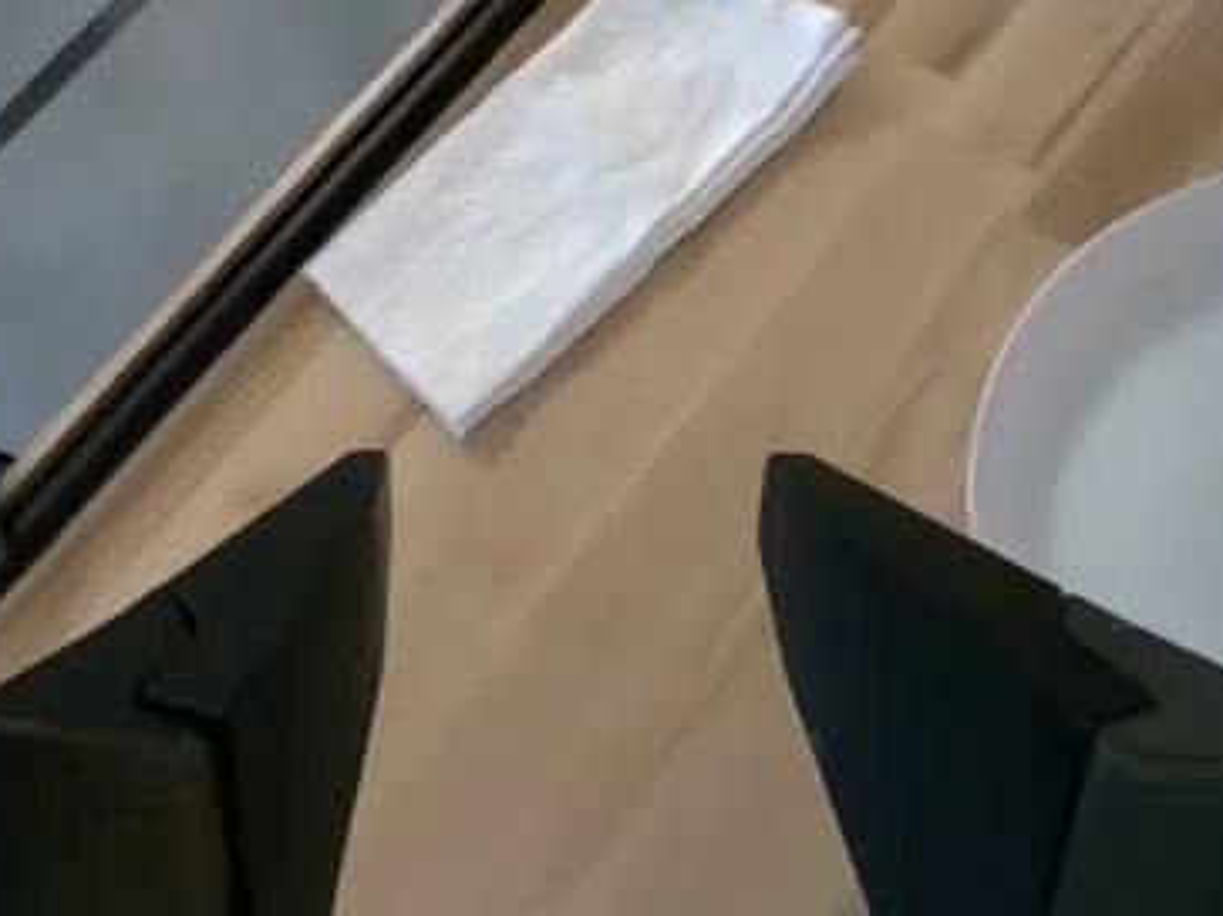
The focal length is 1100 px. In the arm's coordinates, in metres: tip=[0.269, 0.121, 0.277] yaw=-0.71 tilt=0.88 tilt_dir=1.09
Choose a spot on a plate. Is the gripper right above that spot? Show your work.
Plate: at (1140, 500)
Going straight down, the gripper lands at: (771, 792)
Error right in the image ~ 0.132 m
Error up in the image ~ 0.087 m
Image right, in the arm's axes = (cos(yaw), sin(yaw)) = (cos(-0.71), sin(-0.71)) = (0.758, -0.652)
Image up, in the arm's axes = (-sin(yaw), cos(yaw)) = (0.652, 0.758)
Move = error right * image right + error up * image up = 0.132 * (0.758, -0.652) + 0.087 * (0.652, 0.758) = (0.157, -0.020) m
Goal = tip + move = (0.269, 0.121) + (0.157, -0.020) = (0.426, 0.101) m
Length of the move = sqrt(0.157**2 + (-0.020)**2) = 0.158 m
Lined up (within 0.02 m)? 0.158 >= 0.02, so no
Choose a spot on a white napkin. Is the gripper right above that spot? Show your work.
White napkin: at (527, 223)
Going straight down, the gripper lands at: (771, 792)
Error right in the image ~ -0.076 m
Error up in the image ~ 0.225 m
Image right, in the arm's axes = (cos(yaw), sin(yaw)) = (cos(-0.71), sin(-0.71)) = (0.758, -0.652)
Image up, in the arm's axes = (-sin(yaw), cos(yaw)) = (0.652, 0.758)
Move = error right * image right + error up * image up = -0.076 * (0.758, -0.652) + 0.225 * (0.652, 0.758) = (0.089, 0.220) m
Goal = tip + move = (0.269, 0.121) + (0.089, 0.220) = (0.358, 0.341) m
Length of the move = sqrt(0.089**2 + 0.220**2) = 0.237 m
Lined up (within 0.02 m)? 0.237 >= 0.02, so no
